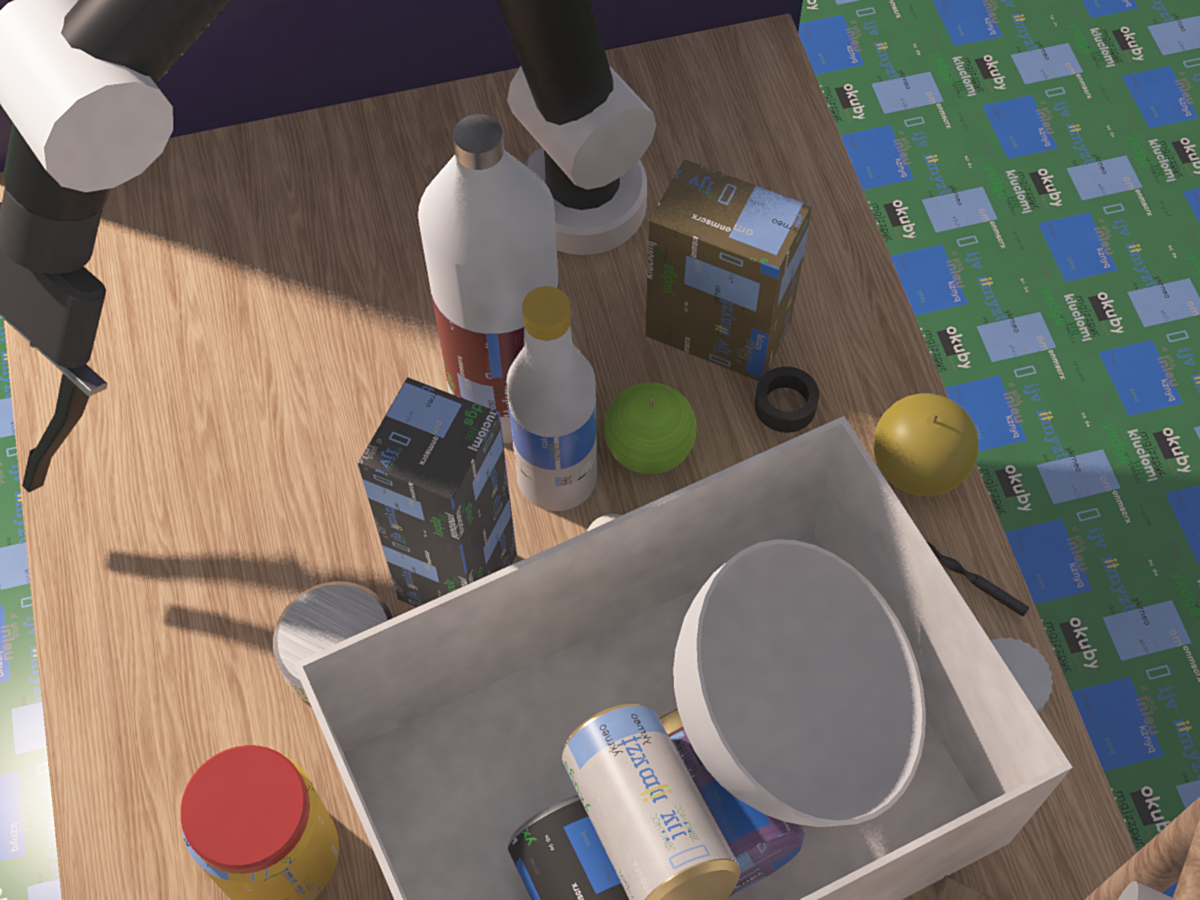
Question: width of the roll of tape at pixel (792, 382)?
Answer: roughly 4.7 centimetres

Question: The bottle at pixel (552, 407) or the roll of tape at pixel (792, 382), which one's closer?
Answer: The bottle, it seems.

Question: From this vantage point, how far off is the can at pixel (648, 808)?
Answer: Approximately 95.1 centimetres.

